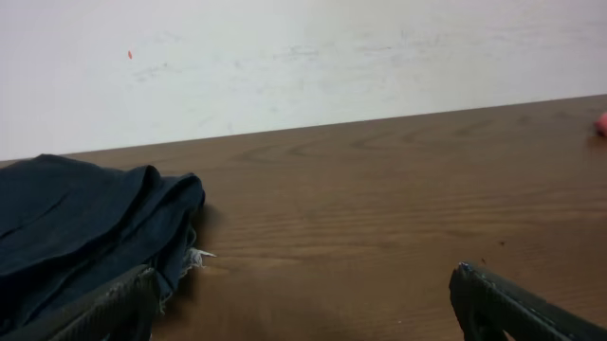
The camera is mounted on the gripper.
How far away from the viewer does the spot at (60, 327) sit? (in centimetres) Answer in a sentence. Seen from the camera, the spot at (60, 327) lies at a depth of 5.9 centimetres.
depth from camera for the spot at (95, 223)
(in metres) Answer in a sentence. Looking through the camera, the spot at (95, 223) is about 0.258 metres away.
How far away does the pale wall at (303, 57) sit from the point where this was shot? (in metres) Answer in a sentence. The camera is separated from the pale wall at (303, 57) by 0.549 metres.
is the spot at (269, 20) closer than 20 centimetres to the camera no
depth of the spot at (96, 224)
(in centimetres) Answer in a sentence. Along the camera's viewing axis, the spot at (96, 224) is 25.7 centimetres out.
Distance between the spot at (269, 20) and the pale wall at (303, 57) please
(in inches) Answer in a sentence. A string stretched from the spot at (269, 20) to the pale wall at (303, 57) would measure 3.3 inches.
